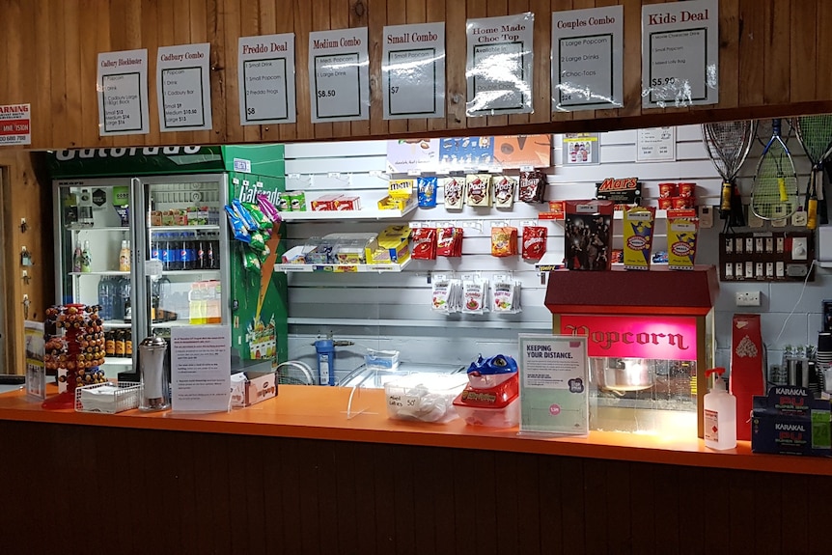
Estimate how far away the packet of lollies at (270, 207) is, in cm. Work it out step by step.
Edge pixels: (257, 195), (280, 222)
Real size: about 25.6 cm
Apparent size = sqrt((280 - 257)^2 + (222 - 195)^2) = 35 px
Focal length: about 790 px
Depth = focal length * real size / apparent size = 790 * 25.6 / 35 = 577.8 cm
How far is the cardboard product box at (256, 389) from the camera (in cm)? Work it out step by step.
Edge pixels: (230, 386), (277, 386)
Real size: about 19.3 cm
Apparent size = 277 - 230 = 47 px
Depth = focal length * real size / apparent size = 790 * 19.3 / 47 = 324.4 cm
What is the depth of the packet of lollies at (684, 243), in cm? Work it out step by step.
Edge pixels: (682, 209), (682, 269)
Real size: about 21.2 cm
Apparent size = 269 - 209 = 60 px
Depth = focal length * real size / apparent size = 790 * 21.2 / 60 = 279.1 cm
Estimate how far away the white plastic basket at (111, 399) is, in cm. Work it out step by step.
Edge pixels: (75, 397), (139, 397)
Real size: about 26.0 cm
Apparent size = 139 - 75 = 64 px
Depth = focal length * real size / apparent size = 790 * 26.0 / 64 = 320.9 cm
